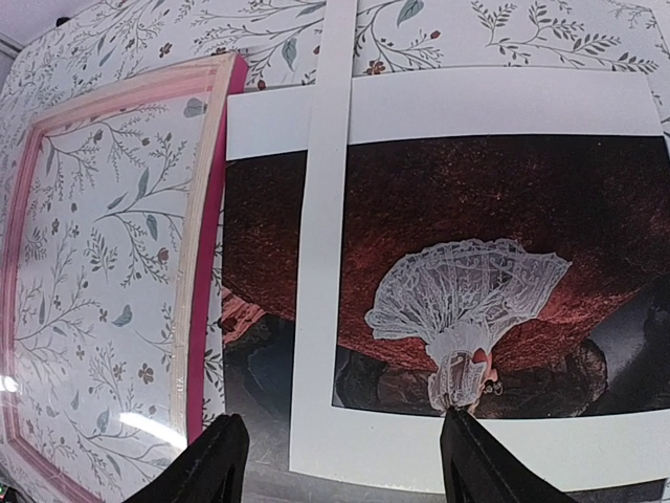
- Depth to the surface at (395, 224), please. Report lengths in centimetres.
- 20.1 cm
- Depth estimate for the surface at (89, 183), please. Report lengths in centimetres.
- 28.3 cm
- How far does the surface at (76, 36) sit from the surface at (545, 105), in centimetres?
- 56.8 cm
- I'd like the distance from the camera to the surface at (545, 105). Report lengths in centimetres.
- 18.5 cm
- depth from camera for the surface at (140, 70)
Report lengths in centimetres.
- 28.7 cm
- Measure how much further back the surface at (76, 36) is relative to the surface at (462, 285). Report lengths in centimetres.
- 16.2 cm
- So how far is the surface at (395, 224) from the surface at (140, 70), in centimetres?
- 29.2 cm
